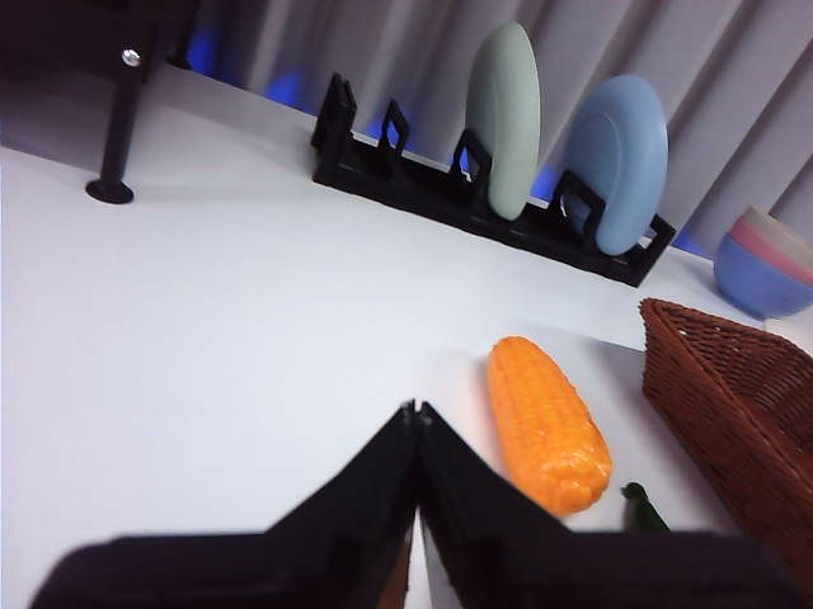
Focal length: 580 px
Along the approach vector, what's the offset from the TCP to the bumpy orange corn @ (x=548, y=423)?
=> 13.9 centimetres
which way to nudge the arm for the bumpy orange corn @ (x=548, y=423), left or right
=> right
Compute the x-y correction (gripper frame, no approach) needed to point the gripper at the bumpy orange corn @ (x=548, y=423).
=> 6.7 centimetres to the right, 8.7 centimetres down
